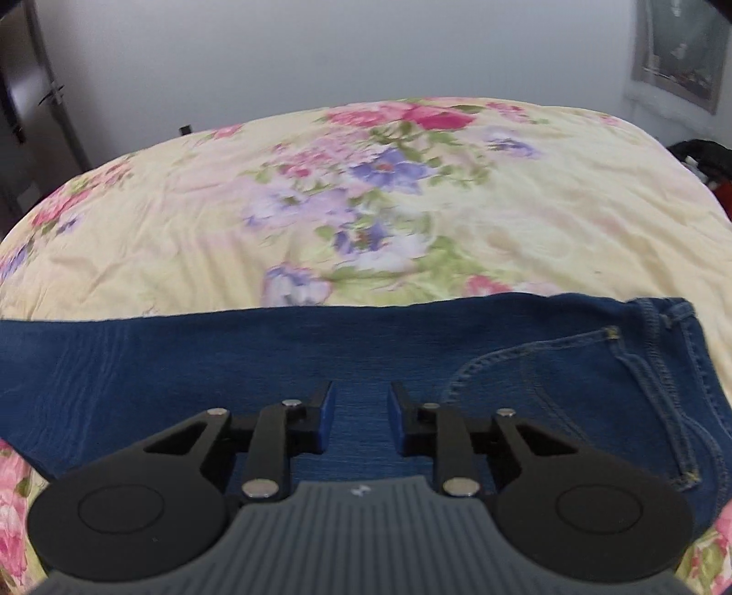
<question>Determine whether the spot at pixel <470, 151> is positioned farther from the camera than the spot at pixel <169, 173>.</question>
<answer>No.</answer>
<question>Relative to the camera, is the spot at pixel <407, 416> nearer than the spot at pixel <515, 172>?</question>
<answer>Yes.</answer>
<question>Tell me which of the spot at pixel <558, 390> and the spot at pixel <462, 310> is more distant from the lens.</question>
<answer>The spot at pixel <462, 310>.</answer>
